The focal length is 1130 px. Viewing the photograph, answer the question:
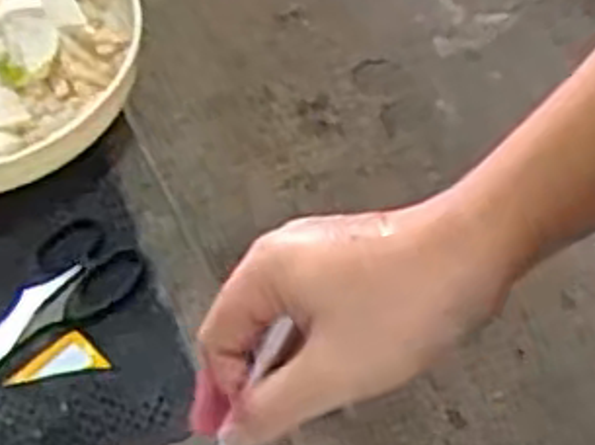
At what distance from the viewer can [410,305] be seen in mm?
403

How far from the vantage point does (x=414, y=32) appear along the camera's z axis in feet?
5.93

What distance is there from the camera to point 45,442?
54.1 centimetres

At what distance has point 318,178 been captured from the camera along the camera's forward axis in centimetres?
170.1

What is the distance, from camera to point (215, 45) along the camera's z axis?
70.04 inches

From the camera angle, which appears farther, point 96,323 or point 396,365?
point 96,323

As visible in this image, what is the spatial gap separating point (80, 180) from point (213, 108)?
3.622ft

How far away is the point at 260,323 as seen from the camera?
1.425 ft

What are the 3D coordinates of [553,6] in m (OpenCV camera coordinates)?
(0.409, -0.345, 1.799)

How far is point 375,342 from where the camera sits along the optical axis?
1.333 ft

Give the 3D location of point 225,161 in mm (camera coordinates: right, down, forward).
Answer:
(-104, -89, 1675)

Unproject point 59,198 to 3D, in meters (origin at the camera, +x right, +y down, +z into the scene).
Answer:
(-0.124, -0.012, 0.611)

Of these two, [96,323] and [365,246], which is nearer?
[365,246]

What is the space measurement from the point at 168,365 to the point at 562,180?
23.7cm

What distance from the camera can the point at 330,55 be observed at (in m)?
1.79

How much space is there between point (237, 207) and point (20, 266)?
1.06 m

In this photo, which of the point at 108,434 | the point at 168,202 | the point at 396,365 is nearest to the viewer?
the point at 396,365

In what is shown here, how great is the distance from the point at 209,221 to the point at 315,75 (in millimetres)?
312

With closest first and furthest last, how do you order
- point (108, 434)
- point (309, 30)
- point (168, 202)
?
point (108, 434) → point (168, 202) → point (309, 30)

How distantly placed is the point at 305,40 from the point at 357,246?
1.44m

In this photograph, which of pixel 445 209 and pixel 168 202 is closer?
pixel 445 209

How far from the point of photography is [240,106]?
171.8 centimetres

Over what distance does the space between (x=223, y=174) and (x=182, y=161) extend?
2.41 inches
